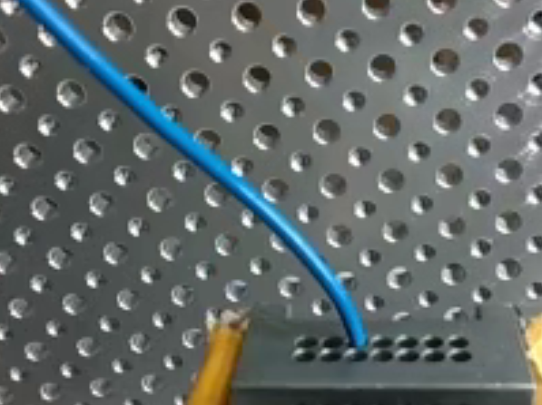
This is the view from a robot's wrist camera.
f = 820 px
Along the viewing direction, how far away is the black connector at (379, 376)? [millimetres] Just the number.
110
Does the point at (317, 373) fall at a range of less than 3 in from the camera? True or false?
false
